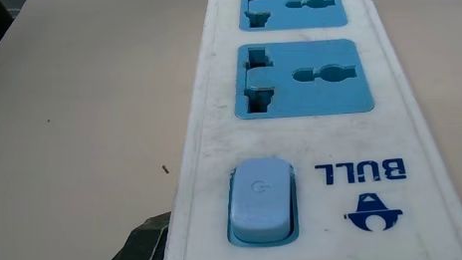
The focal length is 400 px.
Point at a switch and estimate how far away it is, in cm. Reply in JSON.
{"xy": [261, 182], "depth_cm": 6.9}
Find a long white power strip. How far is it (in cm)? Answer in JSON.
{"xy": [321, 237], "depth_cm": 6.6}
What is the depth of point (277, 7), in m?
0.116
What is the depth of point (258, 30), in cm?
10.9
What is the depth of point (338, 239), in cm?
6.5
